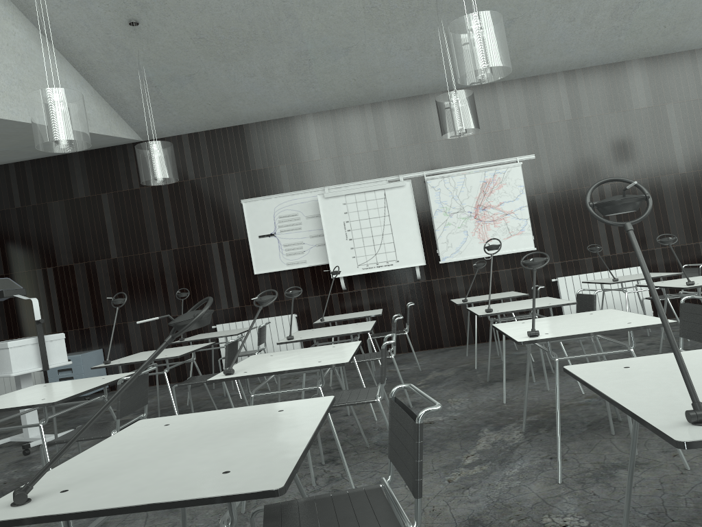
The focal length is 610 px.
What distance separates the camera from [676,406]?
4.49ft

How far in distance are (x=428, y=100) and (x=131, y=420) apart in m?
5.79

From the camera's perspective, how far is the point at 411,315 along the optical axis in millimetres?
7773

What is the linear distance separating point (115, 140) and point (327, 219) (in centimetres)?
285

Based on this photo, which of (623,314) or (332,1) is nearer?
(623,314)

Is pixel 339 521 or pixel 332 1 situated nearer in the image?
pixel 339 521

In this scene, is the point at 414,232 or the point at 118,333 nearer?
the point at 414,232

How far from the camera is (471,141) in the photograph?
7768mm

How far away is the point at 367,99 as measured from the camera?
7.82 metres

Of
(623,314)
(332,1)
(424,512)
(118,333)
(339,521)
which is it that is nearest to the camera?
(339,521)

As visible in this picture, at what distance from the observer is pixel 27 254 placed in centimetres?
823

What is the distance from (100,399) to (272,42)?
14.4ft

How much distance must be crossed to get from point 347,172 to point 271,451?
261 inches

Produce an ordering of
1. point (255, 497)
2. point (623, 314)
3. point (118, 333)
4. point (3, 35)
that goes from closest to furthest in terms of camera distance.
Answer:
1. point (255, 497)
2. point (623, 314)
3. point (3, 35)
4. point (118, 333)

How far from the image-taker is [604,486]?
104 inches

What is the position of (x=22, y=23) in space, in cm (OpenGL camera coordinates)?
(-312, 228, -578)

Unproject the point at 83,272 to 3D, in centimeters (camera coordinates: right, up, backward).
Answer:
(-359, -11, -816)

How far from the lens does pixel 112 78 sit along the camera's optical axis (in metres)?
6.86

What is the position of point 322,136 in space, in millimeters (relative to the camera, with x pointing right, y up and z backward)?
(-371, 1652, -7939)

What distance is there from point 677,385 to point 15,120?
5590 mm

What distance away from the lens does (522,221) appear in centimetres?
757

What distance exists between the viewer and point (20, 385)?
5.18m

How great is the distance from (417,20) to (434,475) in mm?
5067
